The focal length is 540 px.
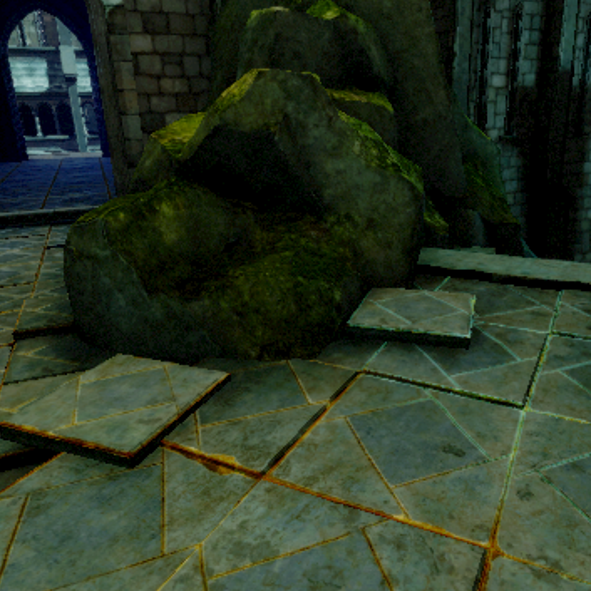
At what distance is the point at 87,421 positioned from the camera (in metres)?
3.45

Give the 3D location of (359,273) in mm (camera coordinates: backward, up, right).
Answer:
(-5083, 210, 630)

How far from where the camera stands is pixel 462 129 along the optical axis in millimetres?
9753

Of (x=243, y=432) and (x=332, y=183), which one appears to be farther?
(x=332, y=183)

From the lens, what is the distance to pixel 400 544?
242cm

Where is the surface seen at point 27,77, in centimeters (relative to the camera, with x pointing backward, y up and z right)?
(-3066, 1183, -1430)

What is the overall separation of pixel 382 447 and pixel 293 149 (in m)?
3.28

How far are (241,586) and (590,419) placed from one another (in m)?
2.38

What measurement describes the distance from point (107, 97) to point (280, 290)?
703 centimetres

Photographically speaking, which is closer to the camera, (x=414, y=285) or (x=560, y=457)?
(x=560, y=457)

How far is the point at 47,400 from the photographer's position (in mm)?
3721

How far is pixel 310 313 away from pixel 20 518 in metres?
2.50

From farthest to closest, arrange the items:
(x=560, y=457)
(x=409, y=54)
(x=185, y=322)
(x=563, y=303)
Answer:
(x=409, y=54) → (x=563, y=303) → (x=185, y=322) → (x=560, y=457)

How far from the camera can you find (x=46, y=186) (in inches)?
528

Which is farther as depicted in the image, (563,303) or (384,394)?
(563,303)

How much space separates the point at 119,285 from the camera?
15.2ft

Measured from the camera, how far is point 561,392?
3.60m

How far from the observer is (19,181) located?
14.4 metres

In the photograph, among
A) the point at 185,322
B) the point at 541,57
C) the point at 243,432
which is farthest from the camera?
the point at 541,57

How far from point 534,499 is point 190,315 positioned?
9.41 feet

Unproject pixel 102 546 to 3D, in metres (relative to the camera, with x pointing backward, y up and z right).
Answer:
(-2.61, -1.16, -0.87)

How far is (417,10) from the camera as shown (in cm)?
828

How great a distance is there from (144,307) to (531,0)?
12650 millimetres
